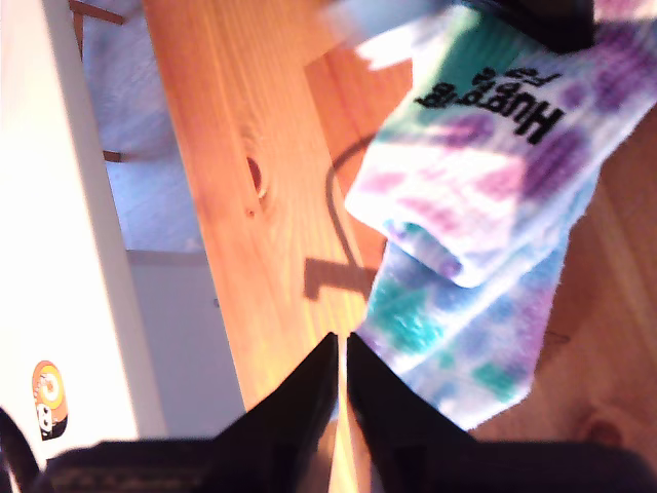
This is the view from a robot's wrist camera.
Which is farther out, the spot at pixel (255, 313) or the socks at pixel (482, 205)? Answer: the spot at pixel (255, 313)
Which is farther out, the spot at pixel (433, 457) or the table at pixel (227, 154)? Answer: the table at pixel (227, 154)
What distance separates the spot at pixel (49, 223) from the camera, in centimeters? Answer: 30 cm
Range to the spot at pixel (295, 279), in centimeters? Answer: 22 cm
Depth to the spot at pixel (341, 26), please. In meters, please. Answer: 0.21 m
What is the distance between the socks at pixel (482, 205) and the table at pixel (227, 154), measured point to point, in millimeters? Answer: 147 mm
